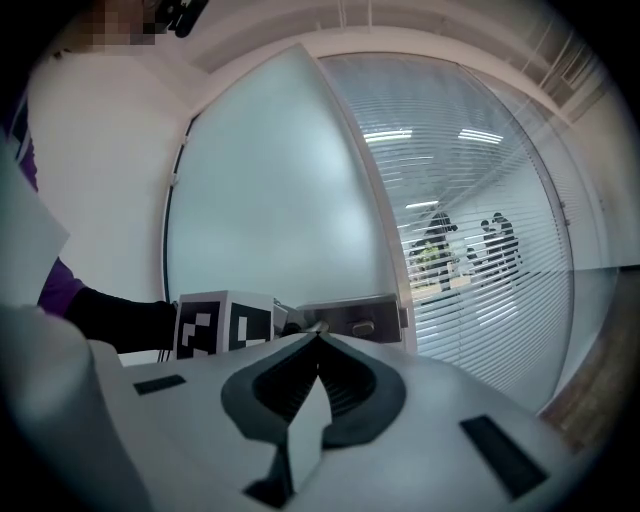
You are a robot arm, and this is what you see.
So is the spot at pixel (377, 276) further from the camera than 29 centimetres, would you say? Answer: Yes.
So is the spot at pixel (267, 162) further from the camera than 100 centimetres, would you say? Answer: No.
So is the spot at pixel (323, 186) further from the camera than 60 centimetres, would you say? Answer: No.
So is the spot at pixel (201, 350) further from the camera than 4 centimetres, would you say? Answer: Yes.
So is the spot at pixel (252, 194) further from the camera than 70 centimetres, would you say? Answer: No.
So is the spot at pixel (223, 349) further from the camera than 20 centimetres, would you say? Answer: No.
